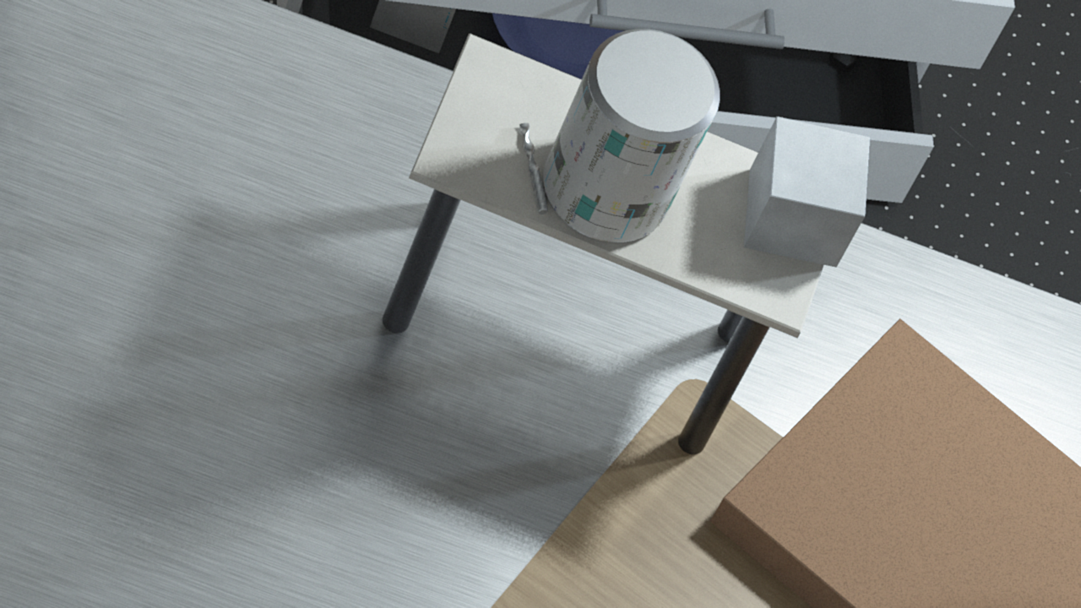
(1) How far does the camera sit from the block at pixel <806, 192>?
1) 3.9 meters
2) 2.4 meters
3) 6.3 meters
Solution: 2)
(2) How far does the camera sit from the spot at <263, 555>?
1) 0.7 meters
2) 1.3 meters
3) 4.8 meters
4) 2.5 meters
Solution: 4)
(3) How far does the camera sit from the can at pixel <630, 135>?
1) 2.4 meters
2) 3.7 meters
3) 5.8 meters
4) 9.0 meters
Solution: 1)
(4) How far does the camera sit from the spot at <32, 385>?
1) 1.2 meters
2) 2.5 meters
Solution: 2)
